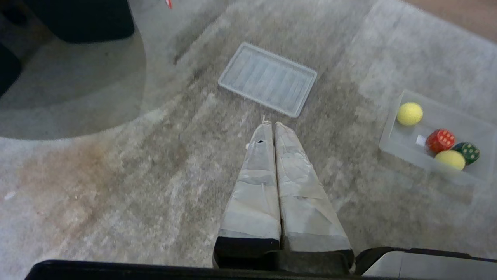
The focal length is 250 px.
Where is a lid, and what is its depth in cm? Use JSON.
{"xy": [268, 79], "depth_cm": 79.5}
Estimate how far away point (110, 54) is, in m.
0.812
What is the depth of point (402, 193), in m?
0.685
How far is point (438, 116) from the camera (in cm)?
72.6
